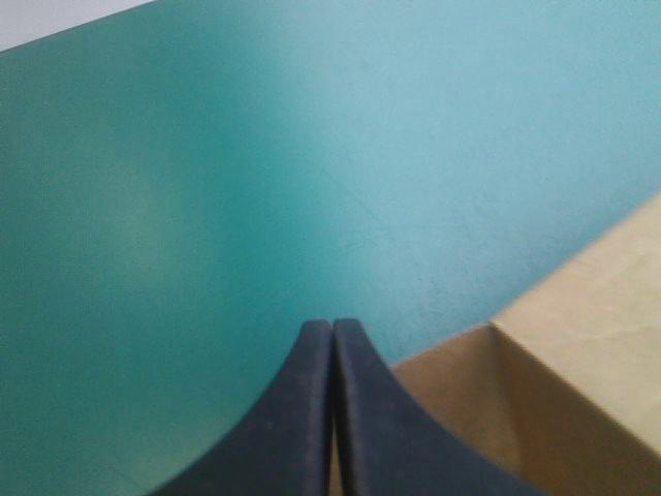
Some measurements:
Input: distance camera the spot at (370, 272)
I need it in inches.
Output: About 16.4in
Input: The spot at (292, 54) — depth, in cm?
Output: About 50.3cm
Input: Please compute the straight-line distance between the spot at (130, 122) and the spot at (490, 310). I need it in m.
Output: About 0.376m
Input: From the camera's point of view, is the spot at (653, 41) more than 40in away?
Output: No
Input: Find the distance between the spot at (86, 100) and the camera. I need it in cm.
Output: About 52.3cm
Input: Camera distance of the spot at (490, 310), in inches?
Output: About 15.5in
